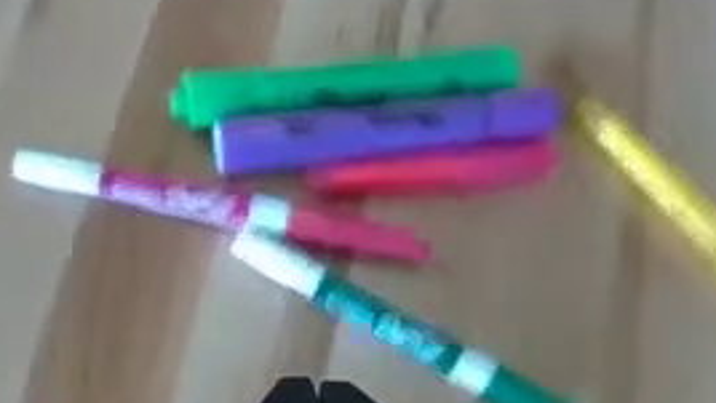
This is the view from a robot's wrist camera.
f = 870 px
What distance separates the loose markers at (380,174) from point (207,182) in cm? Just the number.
6

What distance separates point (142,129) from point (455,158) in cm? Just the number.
11

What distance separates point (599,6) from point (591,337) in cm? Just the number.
14

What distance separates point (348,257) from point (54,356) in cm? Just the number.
10

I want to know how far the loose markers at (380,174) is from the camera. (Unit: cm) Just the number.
29

